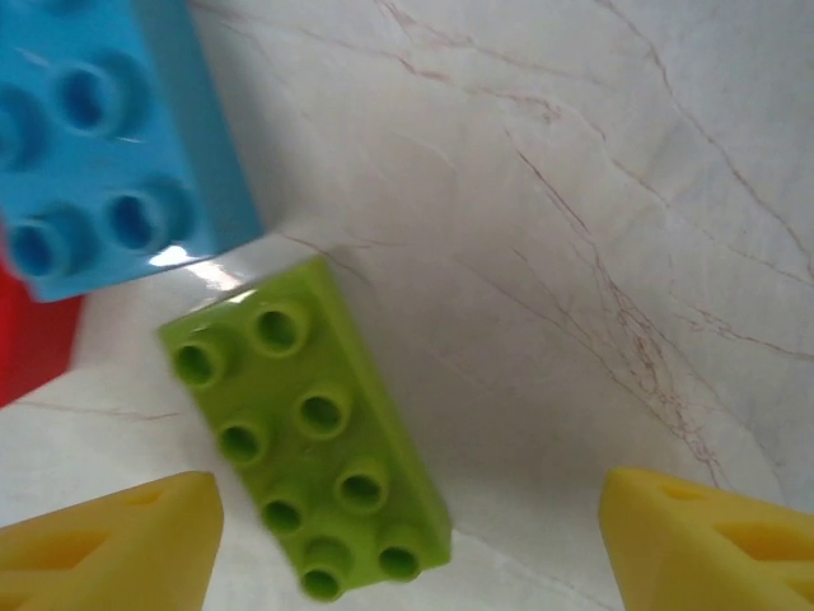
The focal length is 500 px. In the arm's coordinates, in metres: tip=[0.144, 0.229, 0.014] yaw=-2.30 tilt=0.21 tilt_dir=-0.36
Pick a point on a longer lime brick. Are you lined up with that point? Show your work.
Longer lime brick: pixel (304, 427)
Where the gripper would land: (409, 495)
Gap right in the picture ~ -0.017 m
Gap up in the picture ~ 0.017 m
Picture right, in the arm's axes = (cos(yaw), sin(yaw)) = (cos(-2.30), sin(-2.30)) = (-0.666, -0.746)
Picture up, in the arm's axes = (-sin(yaw), cos(yaw)) = (0.746, -0.666)
Move = gap right * picture right + gap up * picture up = -0.017 * (-0.666, -0.746) + 0.017 * (0.746, -0.666) = (0.024, 0.001) m
Target = tip + move = (0.144, 0.229) + (0.024, 0.001) = (0.168, 0.230) m
Distance to move = sqrt(0.024**2 + 0.001**2) = 0.024 m
Lined up (within 0.02 m)? 0.024 >= 0.02, so no
